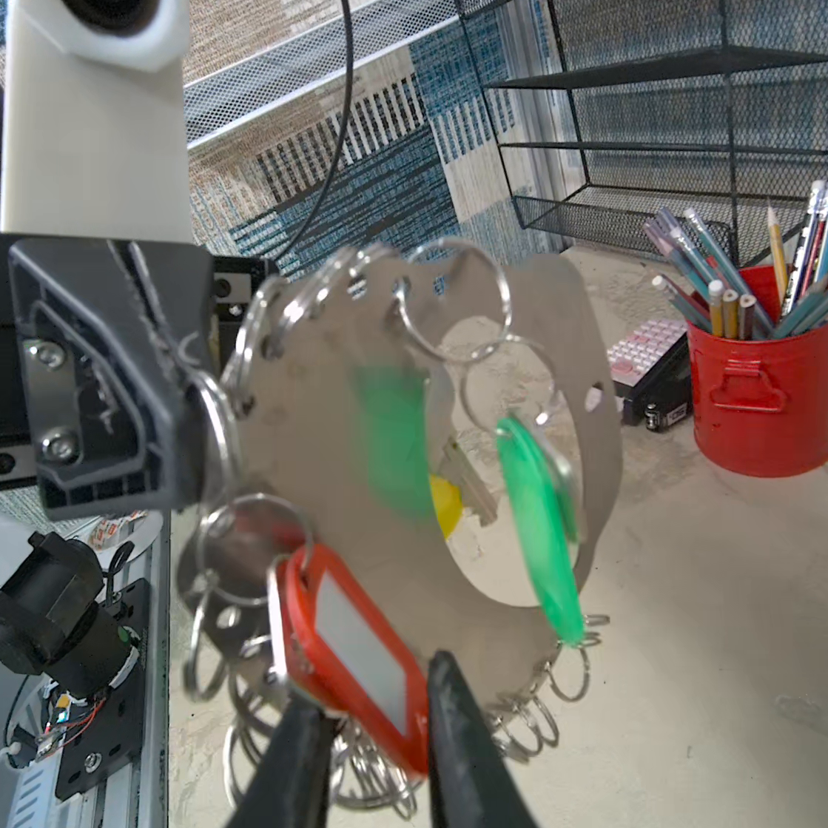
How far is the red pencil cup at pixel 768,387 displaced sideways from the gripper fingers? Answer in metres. Right 0.252m
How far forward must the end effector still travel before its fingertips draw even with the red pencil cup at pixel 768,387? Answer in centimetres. About 22.7cm
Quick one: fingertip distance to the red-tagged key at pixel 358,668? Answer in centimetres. About 1.7cm
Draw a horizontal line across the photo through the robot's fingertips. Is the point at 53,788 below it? Yes
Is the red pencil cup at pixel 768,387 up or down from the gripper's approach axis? Down
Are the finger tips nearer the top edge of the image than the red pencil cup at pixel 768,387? No
